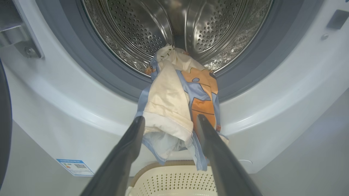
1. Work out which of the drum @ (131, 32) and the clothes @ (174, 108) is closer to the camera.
The clothes.
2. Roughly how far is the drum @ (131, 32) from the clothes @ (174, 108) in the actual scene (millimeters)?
391 millimeters.
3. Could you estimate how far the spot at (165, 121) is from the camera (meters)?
0.194 meters.
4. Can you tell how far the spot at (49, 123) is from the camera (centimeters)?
22.7 centimeters.
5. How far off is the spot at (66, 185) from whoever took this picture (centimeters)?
37.5 centimeters.
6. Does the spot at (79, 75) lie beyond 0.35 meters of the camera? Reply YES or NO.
NO.
